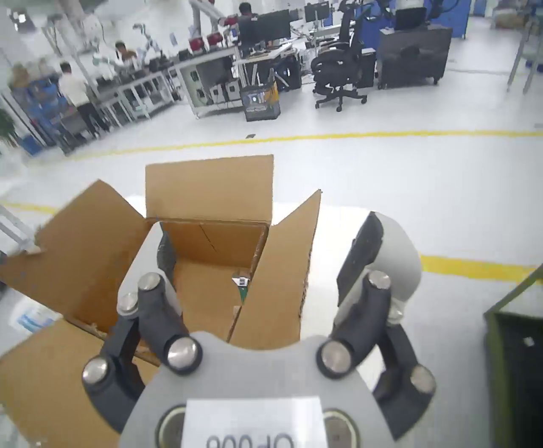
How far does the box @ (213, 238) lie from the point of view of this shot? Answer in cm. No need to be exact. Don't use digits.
Forty-five centimetres.
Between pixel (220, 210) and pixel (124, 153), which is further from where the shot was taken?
Pixel (124, 153).
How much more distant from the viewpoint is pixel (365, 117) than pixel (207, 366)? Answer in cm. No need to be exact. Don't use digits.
Two hundred twenty-two centimetres.
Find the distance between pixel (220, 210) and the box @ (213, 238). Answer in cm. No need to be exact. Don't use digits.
Seven centimetres.
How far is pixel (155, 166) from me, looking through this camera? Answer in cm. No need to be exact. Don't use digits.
Forty-five centimetres.
